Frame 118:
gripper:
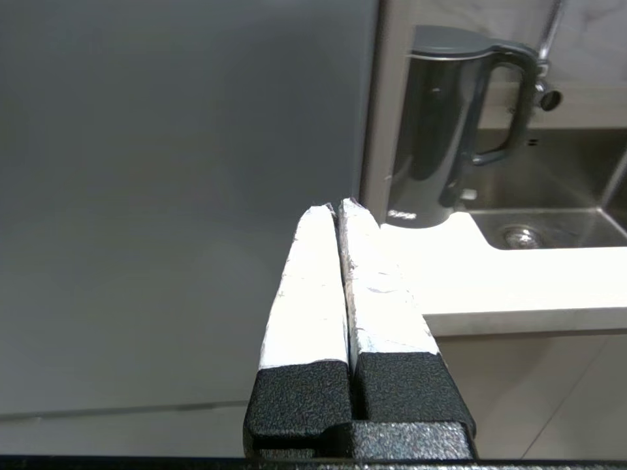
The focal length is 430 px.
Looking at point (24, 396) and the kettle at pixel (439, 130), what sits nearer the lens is point (24, 396).
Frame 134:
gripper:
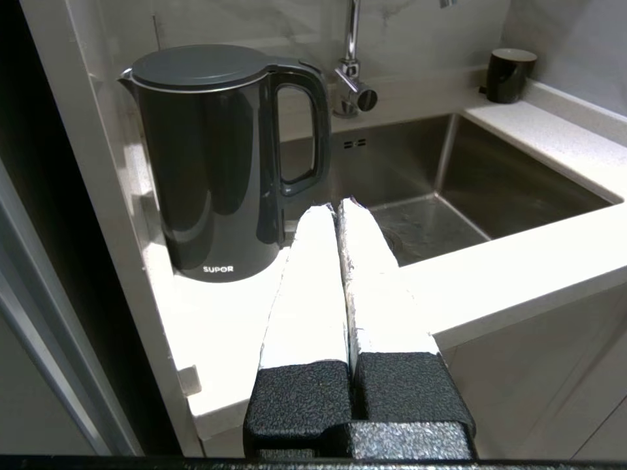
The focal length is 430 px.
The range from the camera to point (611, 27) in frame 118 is 85.7 centimetres.
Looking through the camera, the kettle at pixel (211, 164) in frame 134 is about 36.5 centimetres away.
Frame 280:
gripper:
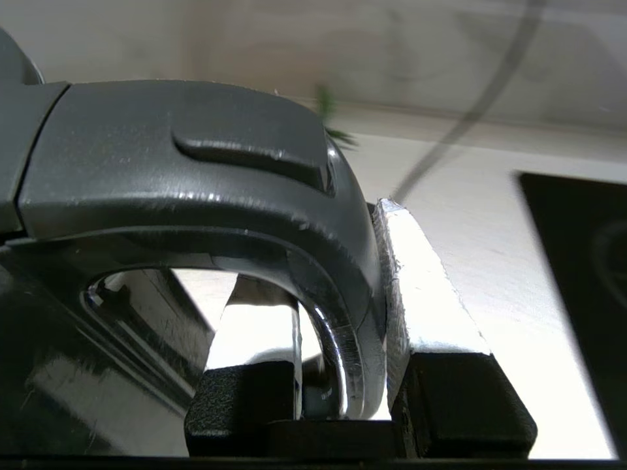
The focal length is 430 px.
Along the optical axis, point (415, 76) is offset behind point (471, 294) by 10.0 centimetres.
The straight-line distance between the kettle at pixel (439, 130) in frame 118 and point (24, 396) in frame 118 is 49.5 centimetres.
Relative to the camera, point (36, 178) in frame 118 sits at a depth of 25.8 centimetres.
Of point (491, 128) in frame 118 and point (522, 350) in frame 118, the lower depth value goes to point (522, 350) in frame 118.
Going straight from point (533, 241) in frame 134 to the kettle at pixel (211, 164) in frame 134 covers 41.9 centimetres.
